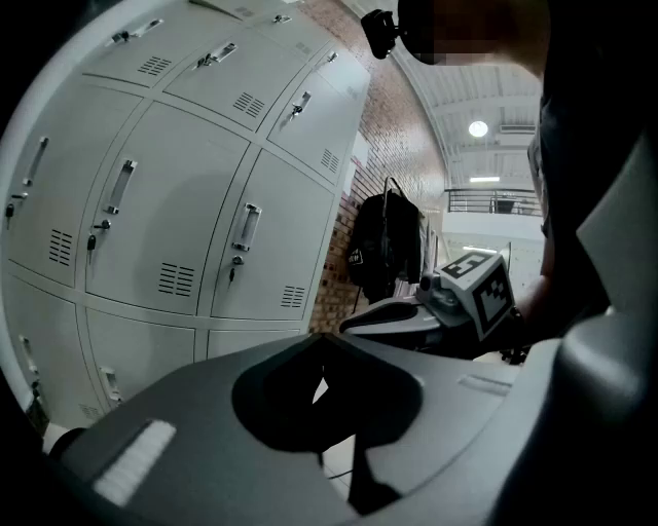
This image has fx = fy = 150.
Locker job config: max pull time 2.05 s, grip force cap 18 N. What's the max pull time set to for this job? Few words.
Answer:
2.05 s
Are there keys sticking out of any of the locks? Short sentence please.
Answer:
Yes, several locks have keys in them.
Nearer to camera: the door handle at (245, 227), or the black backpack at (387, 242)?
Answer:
Between the black backpack at (387, 242) and the door handle at (245, 227), the nearer to the camera turns out to be the door handle.
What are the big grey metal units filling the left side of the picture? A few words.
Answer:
Metal lockers
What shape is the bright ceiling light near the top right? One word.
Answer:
Round
